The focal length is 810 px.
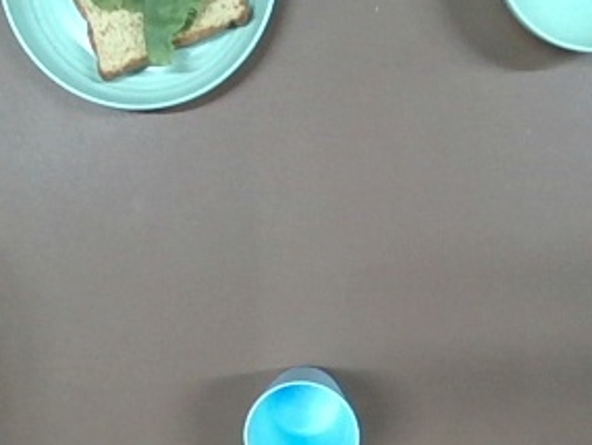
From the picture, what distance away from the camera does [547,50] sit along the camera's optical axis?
0.60 metres

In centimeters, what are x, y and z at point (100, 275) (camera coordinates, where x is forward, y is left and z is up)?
(60.9, 14.9, -4.1)

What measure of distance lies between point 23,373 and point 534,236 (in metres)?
0.40

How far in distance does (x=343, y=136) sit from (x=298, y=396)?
0.20m

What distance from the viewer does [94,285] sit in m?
0.61

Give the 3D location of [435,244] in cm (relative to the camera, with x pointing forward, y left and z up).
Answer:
(60.7, -10.4, -1.7)

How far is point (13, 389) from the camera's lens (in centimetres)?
61.5

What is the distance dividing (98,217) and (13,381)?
0.479 ft

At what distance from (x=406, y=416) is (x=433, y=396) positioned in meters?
0.03

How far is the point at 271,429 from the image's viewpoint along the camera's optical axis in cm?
58.5

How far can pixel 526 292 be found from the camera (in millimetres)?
609

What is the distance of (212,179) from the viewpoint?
60.4 centimetres

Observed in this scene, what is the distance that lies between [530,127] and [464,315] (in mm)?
147

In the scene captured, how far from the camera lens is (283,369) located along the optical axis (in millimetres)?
615

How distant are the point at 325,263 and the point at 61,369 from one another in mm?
220

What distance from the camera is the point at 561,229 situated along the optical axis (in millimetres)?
605

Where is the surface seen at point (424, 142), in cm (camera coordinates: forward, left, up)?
(60.2, -9.5, 5.8)

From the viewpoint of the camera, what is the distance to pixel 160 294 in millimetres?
610
